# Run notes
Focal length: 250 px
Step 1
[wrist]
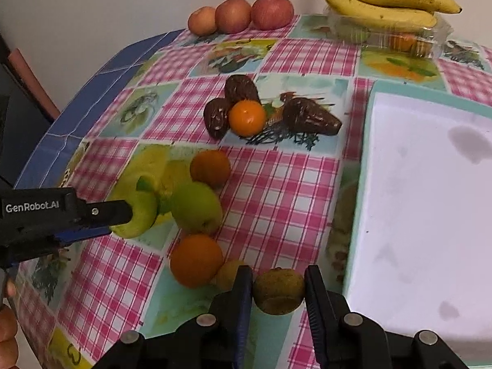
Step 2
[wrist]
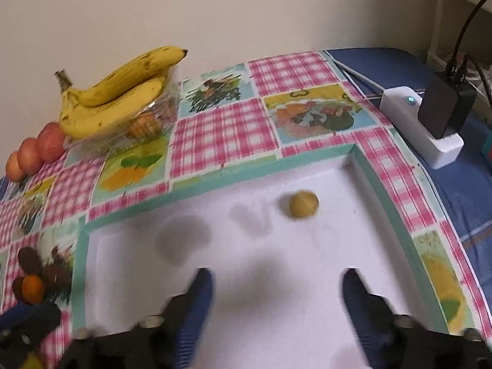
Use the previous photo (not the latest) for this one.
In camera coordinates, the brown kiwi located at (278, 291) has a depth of 10 cm.
